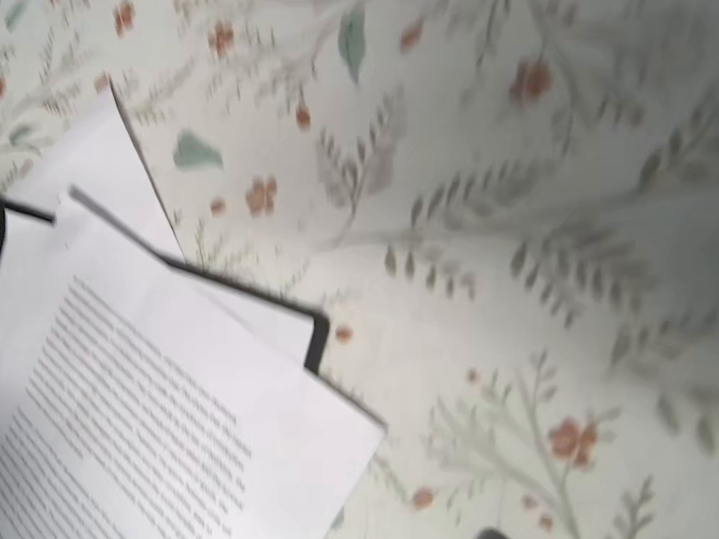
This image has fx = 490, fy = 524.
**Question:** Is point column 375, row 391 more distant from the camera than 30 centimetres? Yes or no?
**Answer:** No

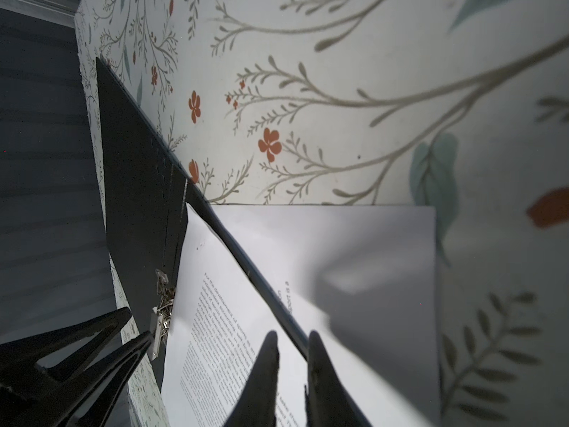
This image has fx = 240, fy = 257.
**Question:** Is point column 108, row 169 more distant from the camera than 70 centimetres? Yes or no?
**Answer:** No

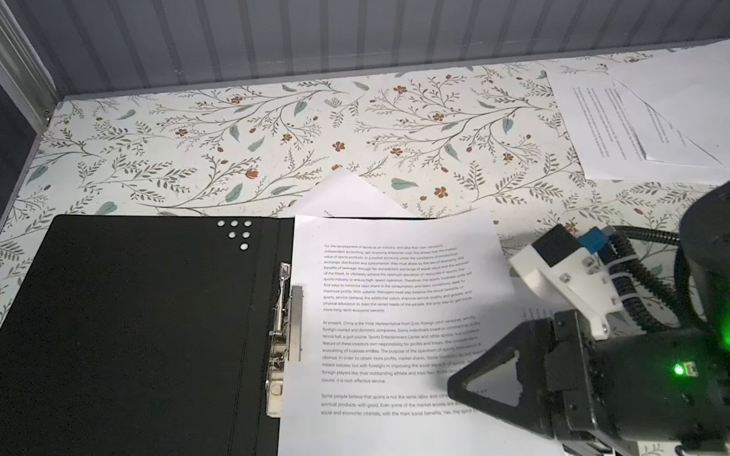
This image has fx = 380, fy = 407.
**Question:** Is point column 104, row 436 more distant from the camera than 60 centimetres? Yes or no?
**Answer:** No

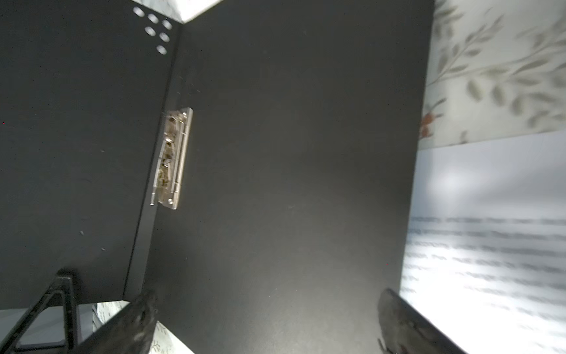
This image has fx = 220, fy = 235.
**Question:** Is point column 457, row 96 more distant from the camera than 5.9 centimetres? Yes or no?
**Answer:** Yes

